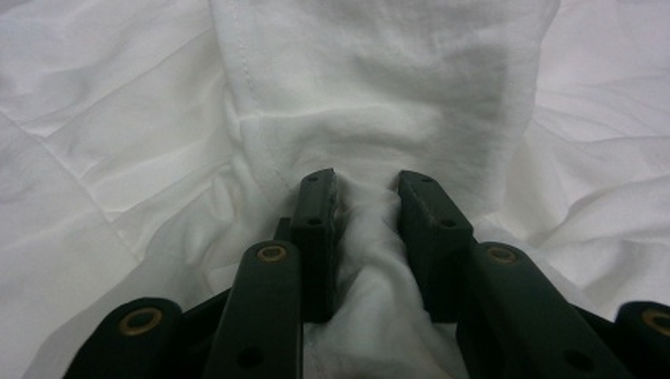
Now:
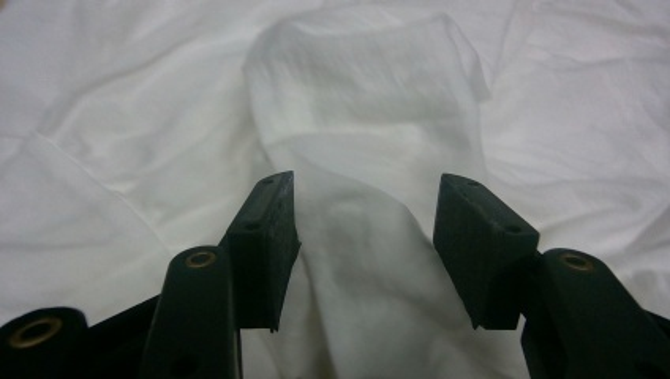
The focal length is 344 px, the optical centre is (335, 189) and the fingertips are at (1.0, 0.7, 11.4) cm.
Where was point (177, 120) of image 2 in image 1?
[123, 47]
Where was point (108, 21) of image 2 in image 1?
out of view
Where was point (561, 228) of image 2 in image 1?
[624, 195]
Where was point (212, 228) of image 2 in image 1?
[162, 184]
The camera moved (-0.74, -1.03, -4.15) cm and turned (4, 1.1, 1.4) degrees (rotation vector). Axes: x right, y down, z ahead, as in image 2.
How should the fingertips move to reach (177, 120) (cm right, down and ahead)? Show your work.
In image 1: (123, 47)
Lens distortion: small
With the camera's turn undone = (123, 47) rotated by (-4, -1.1, -1.4) degrees = (116, 78)
Shift in x = 116 - 177 = -61 px
Pixels from centre = 116 - 335 = -219 px
Depth = (focal length * move right - pixels from centre * move ahead) / shift = (344 * (-0.74) - (-219) * (-4.15)) / (-61) = (-254.56 - 908.85) / (-61) = -1163.41 / (-61) = 19.1 cm
Right of the camera = (x - centre x) * depth / focal length = (177 - 335) * 19.1 / 344 = -8.8 cm
Down from the camera = (y - centre y) * depth / focal length = (120 - 189) * 19.1 / 344 = -3.8 cm
From the fingertips = (right, down, depth) - fingertips = (-8.8, -3.8, 19.1) - (1.0, 0.7, 11.4) = (-9.8, -4.5, 7.7) cm
Between the fingers? no
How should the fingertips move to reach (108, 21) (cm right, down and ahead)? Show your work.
In image 1: out of view, so can't triangulate
Depth by eye ~ 20.4 cm
Right of the camera ~ -13.6 cm
Down from the camera ~ -10.1 cm
From the fingertips = (right, down, depth) - fingertips = (-13.6, -10.1, 20.4) - (1.0, 0.7, 11.4) = (-14.6, -10.8, 9.0) cm
Between the fingers? no
